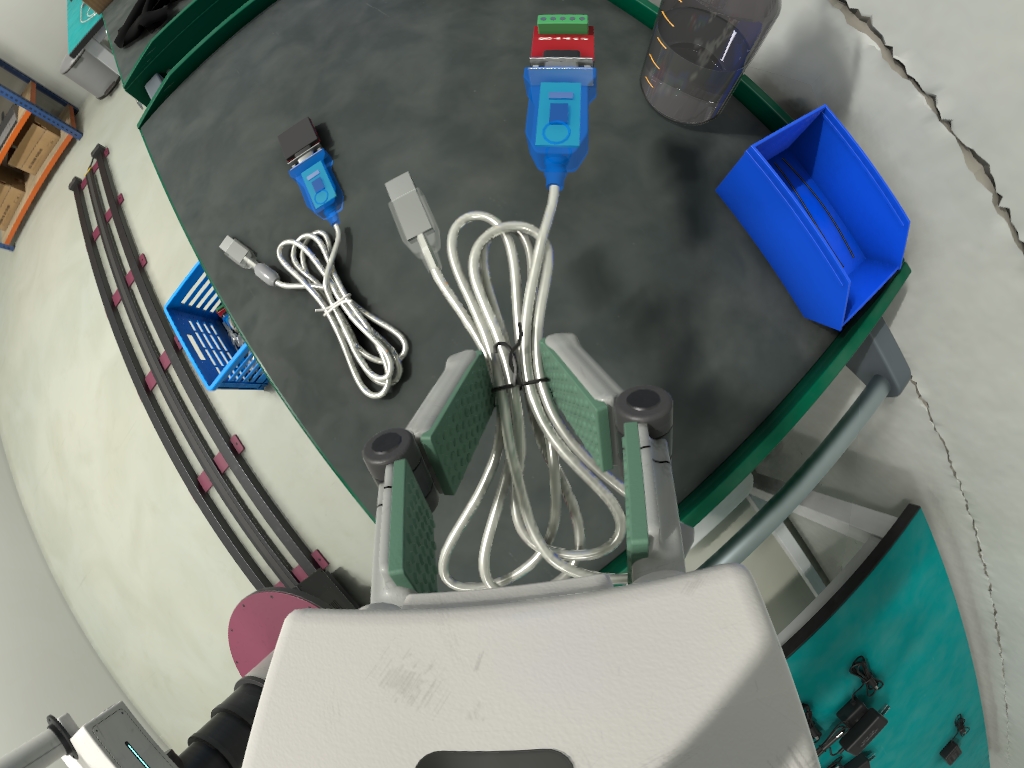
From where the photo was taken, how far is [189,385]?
119.1 cm

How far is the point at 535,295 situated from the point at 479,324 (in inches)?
0.98

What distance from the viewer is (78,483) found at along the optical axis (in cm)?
126.6

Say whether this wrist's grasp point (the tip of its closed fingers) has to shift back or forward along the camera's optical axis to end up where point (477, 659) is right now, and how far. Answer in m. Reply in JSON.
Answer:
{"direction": "back", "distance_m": 0.107}

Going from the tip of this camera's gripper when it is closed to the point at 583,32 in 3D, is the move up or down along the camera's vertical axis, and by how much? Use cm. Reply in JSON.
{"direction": "up", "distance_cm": 18.2}

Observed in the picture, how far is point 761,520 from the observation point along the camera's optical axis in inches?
12.43

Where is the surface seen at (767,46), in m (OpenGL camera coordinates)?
(0.215, 0.284, -0.251)

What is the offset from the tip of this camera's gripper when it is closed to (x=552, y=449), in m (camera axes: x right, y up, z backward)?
(0.013, -0.024, -0.004)

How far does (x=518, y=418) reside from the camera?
6.34 inches

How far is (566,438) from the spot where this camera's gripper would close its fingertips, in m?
0.026

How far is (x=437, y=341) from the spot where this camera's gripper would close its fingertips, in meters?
0.149

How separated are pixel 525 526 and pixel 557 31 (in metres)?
0.238

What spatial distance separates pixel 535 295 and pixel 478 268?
0.082 ft

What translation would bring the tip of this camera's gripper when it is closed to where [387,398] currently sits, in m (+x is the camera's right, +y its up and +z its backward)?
(-0.087, -0.010, -0.137)

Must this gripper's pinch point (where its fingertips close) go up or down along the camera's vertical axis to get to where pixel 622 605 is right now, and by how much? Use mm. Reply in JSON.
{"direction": "down", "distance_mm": 30}

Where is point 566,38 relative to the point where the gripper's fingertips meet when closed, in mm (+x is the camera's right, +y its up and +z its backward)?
(26, 179, -21)

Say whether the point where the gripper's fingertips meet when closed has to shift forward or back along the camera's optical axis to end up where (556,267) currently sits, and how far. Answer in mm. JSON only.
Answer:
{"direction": "forward", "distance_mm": 134}

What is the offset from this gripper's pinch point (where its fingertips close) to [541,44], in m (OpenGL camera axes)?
(0.013, 0.175, -0.023)

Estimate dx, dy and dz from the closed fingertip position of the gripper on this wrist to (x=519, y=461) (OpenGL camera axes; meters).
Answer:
(0.001, -0.028, -0.002)

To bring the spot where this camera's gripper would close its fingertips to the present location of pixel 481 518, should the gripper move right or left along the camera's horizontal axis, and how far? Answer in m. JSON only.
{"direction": "left", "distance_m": 0.023}
